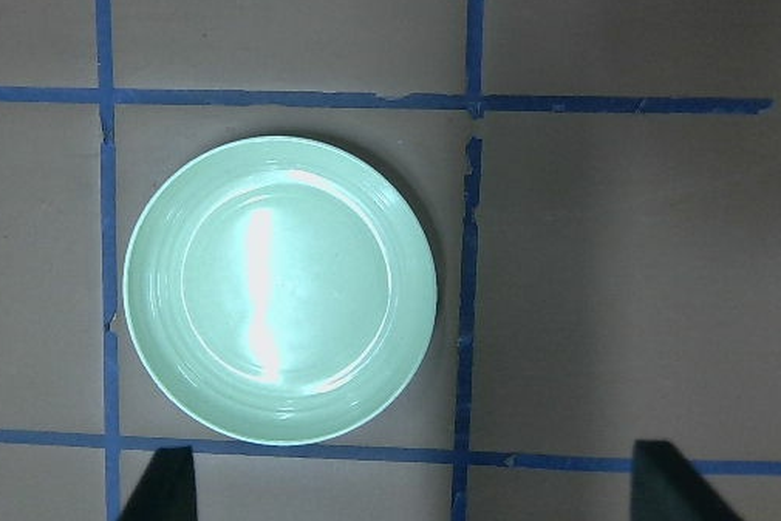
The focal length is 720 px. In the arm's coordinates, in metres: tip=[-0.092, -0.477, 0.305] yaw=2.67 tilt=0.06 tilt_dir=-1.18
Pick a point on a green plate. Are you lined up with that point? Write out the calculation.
Green plate: at (282, 285)
Spot straight below the gripper: (397, 255)
Error right in the picture ≈ -0.078 m
Error up in the picture ≈ -0.019 m
Picture right, in the arm's axes = (cos(yaw), sin(yaw)) = (cos(2.67), sin(2.67)) = (-0.891, 0.454)
Picture up, in the arm's axes = (-sin(yaw), cos(yaw)) = (-0.454, -0.891)
Move = error right × picture right + error up × picture up = -0.078 × (-0.891, 0.454) + (-0.019) × (-0.454, -0.891) = (0.078, -0.018) m
New position = tip + move = (-0.092, -0.477) + (0.078, -0.018) = (-0.014, -0.495) m
Distance to move = √(0.078² + (-0.018)²) = 0.080 m
Lined up (within 0.02 m)? 0.080 ≥ 0.02, so no
